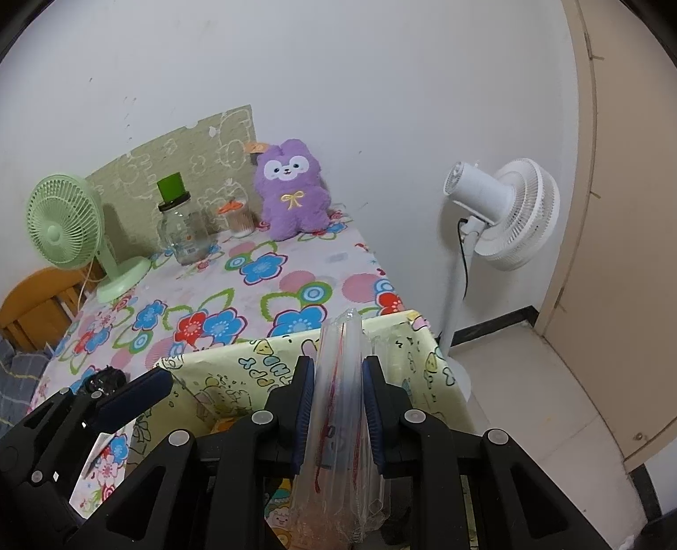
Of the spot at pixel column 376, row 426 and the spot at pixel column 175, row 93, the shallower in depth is the spot at pixel column 376, row 426.
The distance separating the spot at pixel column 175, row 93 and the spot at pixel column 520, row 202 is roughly 31.1 in.
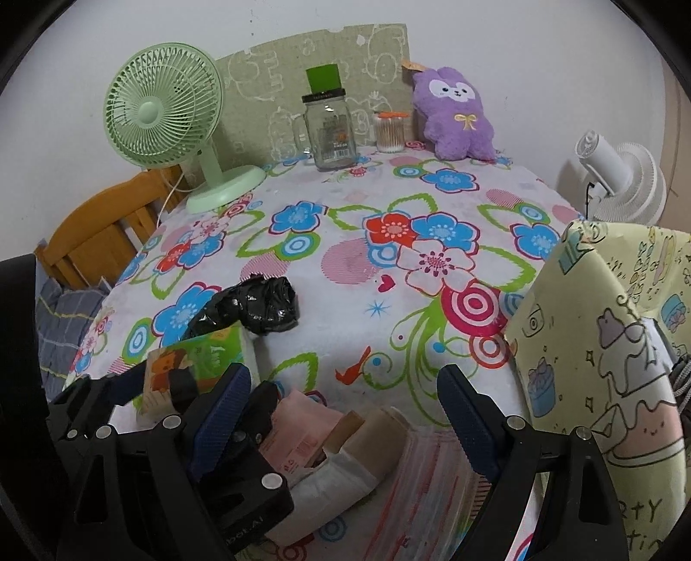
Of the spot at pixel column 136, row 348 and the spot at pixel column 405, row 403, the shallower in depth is the spot at pixel column 405, row 403.
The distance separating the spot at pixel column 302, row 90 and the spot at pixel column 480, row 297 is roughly 20.2 in.
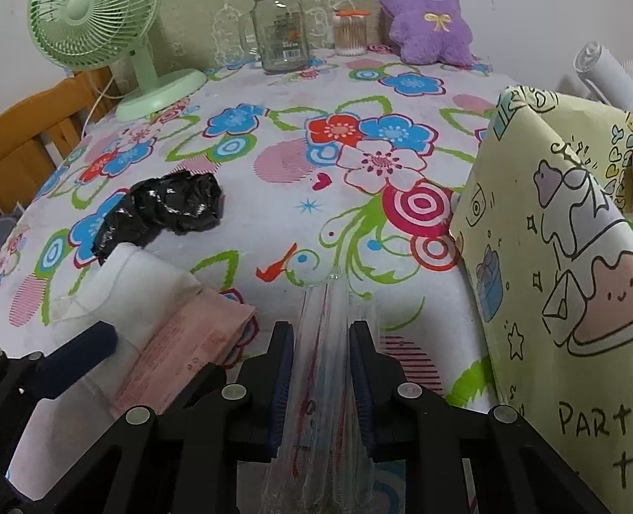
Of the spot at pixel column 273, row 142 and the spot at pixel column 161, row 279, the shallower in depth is the spot at pixel column 161, row 279.
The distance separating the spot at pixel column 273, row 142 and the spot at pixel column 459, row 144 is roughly 6.5 in.
